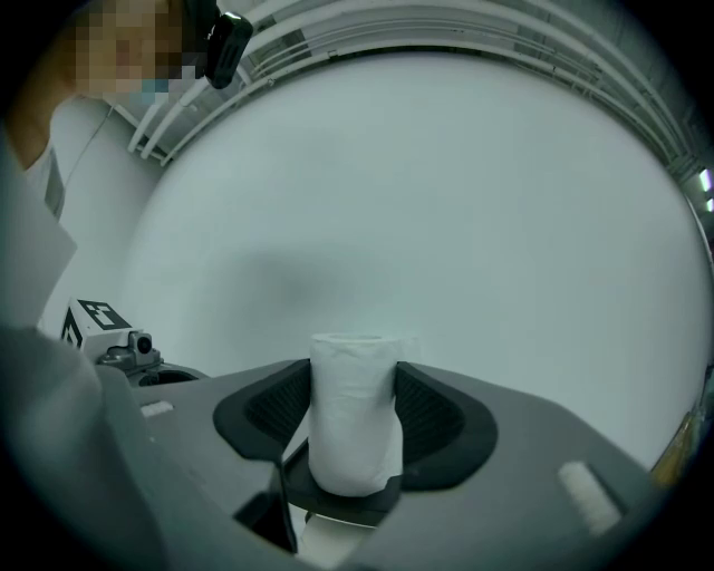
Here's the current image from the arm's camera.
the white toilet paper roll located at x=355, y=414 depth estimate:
0.081 m
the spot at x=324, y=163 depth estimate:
0.238 m
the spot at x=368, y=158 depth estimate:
0.218 m
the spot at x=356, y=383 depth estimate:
0.084 m
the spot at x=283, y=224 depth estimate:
0.222 m
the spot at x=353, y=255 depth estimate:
0.181 m
